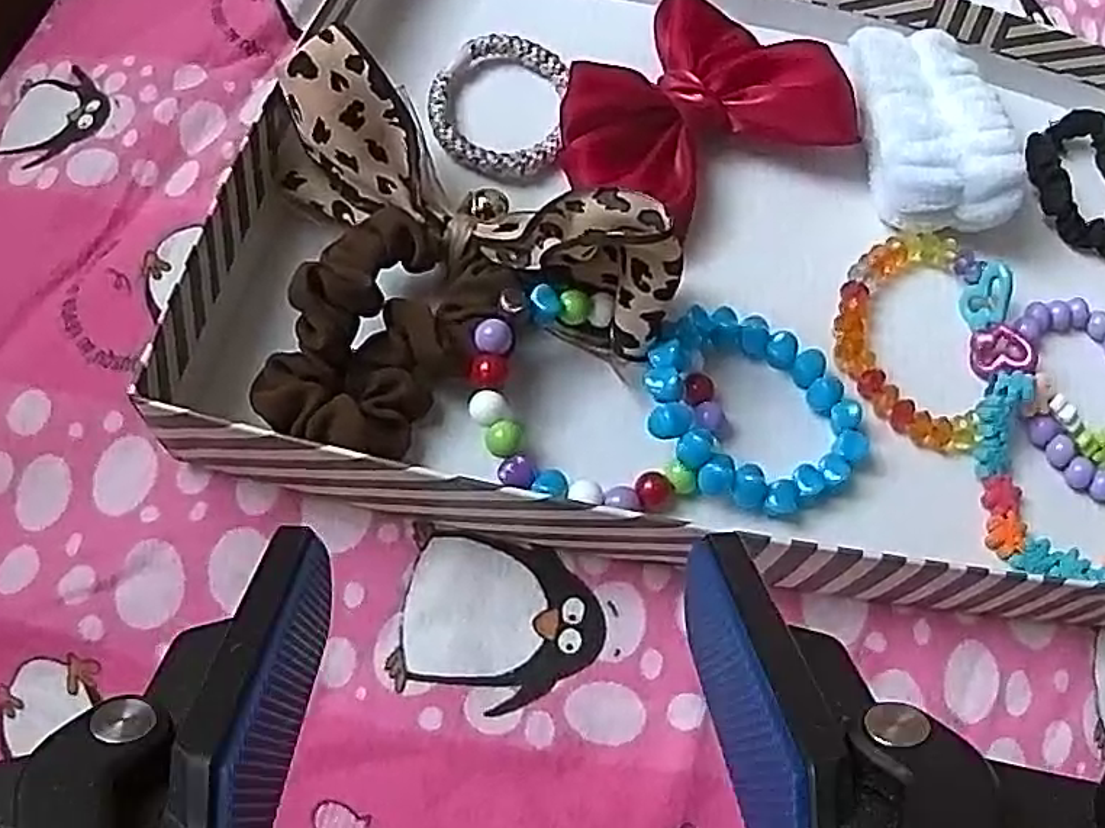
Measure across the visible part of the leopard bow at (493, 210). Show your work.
Physical size ≈ 12.3 cm
Opposite edges: (282, 93), (667, 307)
Apparent size = sqrt((667 - 282)^2 + (307 - 93)^2) = 440 px
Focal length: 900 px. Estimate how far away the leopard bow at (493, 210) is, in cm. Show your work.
Distance from the camera = focal length * physical size / apparent size = 900 * 12.3 / 440 = 25.2 cm
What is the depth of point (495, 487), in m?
0.191
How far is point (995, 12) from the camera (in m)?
0.293
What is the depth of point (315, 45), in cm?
23.9
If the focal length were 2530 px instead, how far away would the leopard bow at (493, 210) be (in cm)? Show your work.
Distance from the camera = focal length * physical size / apparent size = 2530 * 12.3 / 440 = 70.7 cm
